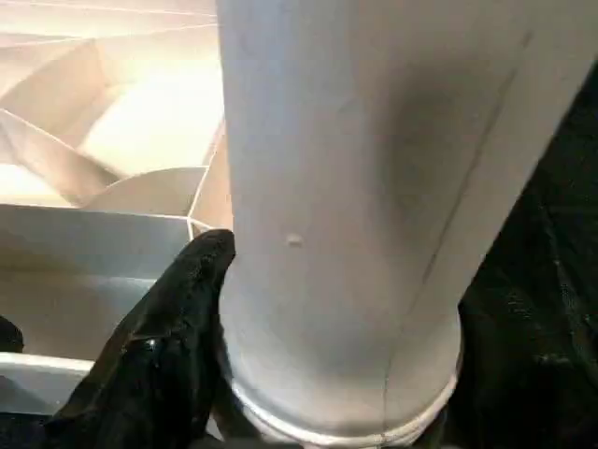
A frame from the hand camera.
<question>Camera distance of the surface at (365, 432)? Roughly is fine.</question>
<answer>77 mm</answer>
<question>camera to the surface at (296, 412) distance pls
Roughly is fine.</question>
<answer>78 mm</answer>
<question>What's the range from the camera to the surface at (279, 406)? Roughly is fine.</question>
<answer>78 mm</answer>
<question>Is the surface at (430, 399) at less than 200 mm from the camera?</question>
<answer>Yes</answer>
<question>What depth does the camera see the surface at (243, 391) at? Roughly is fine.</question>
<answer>80 mm</answer>
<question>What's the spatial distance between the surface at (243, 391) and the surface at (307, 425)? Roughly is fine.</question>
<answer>15 mm</answer>
